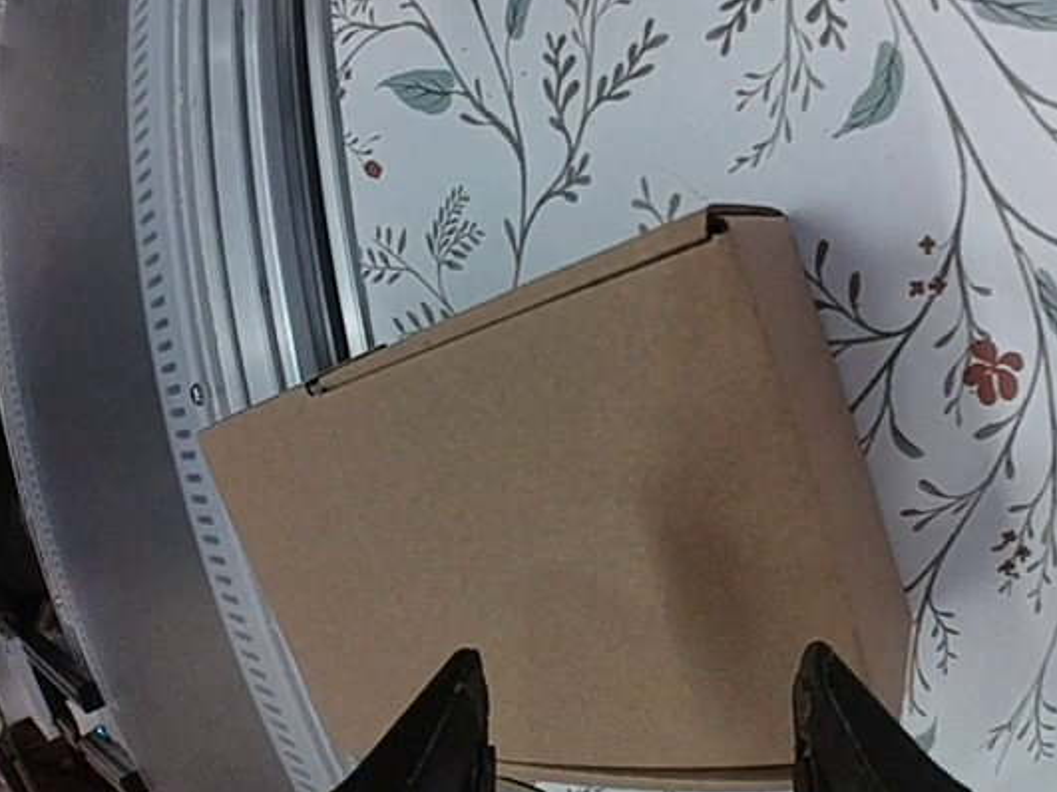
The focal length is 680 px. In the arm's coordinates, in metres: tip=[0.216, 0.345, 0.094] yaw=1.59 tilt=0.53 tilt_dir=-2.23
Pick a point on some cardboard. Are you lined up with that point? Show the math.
Cardboard: at (596, 482)
Spot straight below the gripper: (694, 609)
Gap right in the picture ≈ -0.018 m
Gap up in the picture ≈ 0.023 m
Picture right, in the arm's axes = (cos(yaw), sin(yaw)) = (cos(1.59), sin(1.59)) = (-0.019, 1.000)
Picture up, in the arm's axes = (-sin(yaw), cos(yaw)) = (-1.000, -0.019)
Move = gap right × picture right + gap up × picture up = -0.018 × (-0.019, 1.000) + 0.023 × (-1.000, -0.019) = (-0.023, -0.018) m
Goal = tip + move = (0.216, 0.345) + (-0.023, -0.018) = (0.193, 0.327) m
Distance to move = √((-0.023)² + (-0.018)²) = 0.029 m
Lined up (within 0.02 m)? 0.029 ≥ 0.02, so no
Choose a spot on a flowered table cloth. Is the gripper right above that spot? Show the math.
Flowered table cloth: at (976, 64)
Spot straight below the gripper: (694, 609)
Gap right in the picture ≈ 0.052 m
Gap up in the picture ≈ 0.107 m
Picture right, in the arm's axes = (cos(yaw), sin(yaw)) = (cos(1.59), sin(1.59)) = (-0.019, 1.000)
Picture up, in the arm's axes = (-sin(yaw), cos(yaw)) = (-1.000, -0.019)
Move = gap right × picture right + gap up × picture up = 0.052 × (-0.019, 1.000) + 0.107 × (-1.000, -0.019) = (-0.108, 0.050) m
Goal = tip + move = (0.216, 0.345) + (-0.108, 0.050) = (0.108, 0.395) m
Distance to move = √((-0.108)² + 0.050²) = 0.119 m
Lined up (within 0.02 m)? 0.119 ≥ 0.02, so no
